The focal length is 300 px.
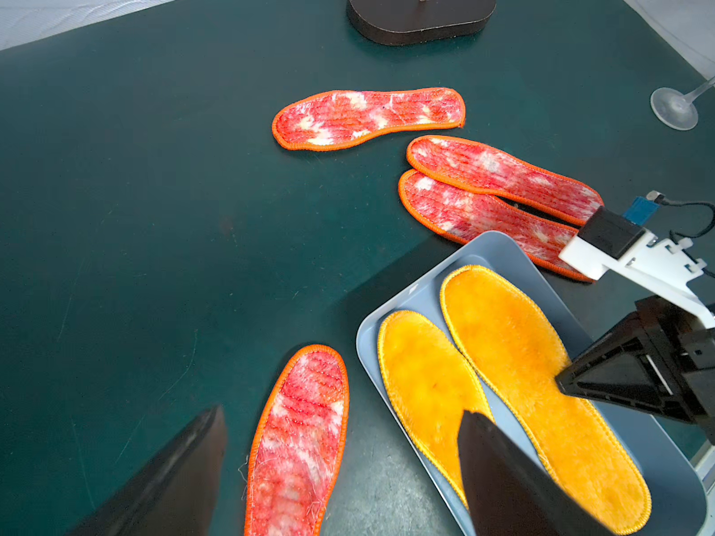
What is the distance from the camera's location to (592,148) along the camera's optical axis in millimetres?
402

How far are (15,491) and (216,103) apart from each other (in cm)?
36.5

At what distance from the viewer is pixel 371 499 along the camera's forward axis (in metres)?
0.254

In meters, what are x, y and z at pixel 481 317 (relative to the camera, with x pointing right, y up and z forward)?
(0.120, -0.045, 0.300)

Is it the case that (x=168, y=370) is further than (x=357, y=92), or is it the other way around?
(x=357, y=92)

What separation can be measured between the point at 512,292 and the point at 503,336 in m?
0.041

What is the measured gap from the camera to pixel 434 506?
10.22 inches

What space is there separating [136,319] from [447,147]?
1.197 ft

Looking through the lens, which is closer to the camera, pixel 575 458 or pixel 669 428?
pixel 575 458

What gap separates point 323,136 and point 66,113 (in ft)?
0.900

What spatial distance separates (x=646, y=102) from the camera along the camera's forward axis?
0.443 metres

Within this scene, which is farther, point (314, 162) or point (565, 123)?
point (565, 123)

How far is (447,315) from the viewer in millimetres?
299

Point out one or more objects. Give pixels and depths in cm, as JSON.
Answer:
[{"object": "red-and-white insole", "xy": [299, 441], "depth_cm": 24.9}]

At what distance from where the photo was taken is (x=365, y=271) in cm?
30.7

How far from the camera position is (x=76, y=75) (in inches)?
12.38

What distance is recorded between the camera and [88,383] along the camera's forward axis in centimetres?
24.1

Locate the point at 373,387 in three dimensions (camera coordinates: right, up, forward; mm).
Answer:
(14, -102, 278)
